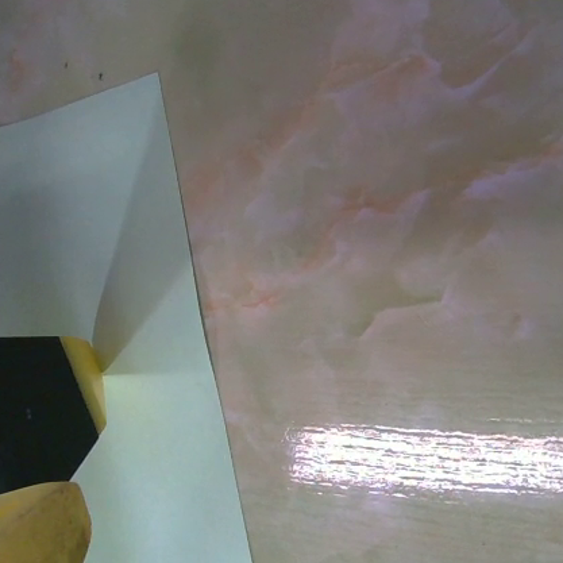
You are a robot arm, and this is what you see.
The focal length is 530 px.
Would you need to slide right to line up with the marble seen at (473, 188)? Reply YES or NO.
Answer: YES.
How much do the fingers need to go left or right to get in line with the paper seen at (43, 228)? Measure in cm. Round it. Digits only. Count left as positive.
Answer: +11
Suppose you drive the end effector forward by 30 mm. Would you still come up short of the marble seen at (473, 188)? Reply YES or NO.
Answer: YES.
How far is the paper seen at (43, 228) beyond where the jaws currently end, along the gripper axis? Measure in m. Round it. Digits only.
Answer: 0.12
